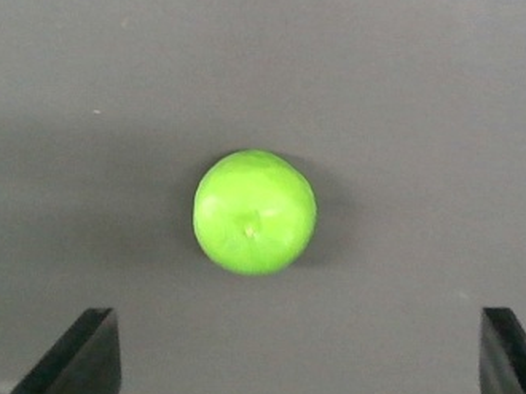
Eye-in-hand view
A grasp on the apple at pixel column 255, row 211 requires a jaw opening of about 0.078 m.
